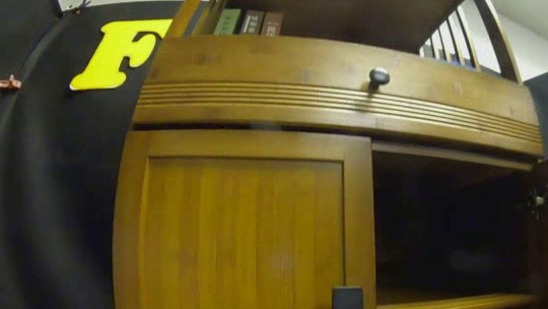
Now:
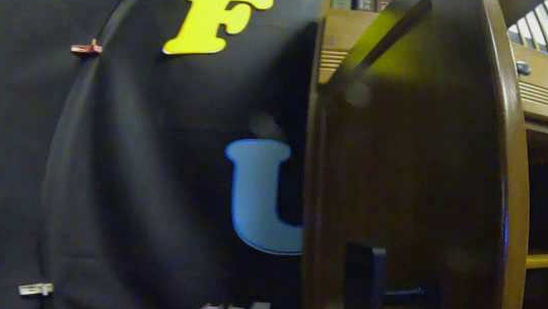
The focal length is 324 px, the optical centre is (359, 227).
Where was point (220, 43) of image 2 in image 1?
[121, 77]
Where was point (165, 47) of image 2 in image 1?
[72, 82]
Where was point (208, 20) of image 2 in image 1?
[114, 53]
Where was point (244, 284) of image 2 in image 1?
out of view
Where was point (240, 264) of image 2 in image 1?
hidden
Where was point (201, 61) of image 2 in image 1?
[102, 96]
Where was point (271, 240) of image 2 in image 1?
hidden
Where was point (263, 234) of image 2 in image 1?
hidden
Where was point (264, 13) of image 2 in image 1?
[168, 43]
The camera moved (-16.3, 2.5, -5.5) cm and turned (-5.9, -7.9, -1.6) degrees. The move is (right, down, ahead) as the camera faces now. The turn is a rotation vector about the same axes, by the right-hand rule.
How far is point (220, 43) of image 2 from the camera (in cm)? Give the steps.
Match in image 1: (121, 77)
Lens distortion: too large to triangulate
Depth: about 69.5 cm
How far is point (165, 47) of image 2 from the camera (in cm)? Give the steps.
Match in image 1: (72, 82)
Lens distortion: too large to triangulate
Depth: about 63.9 cm
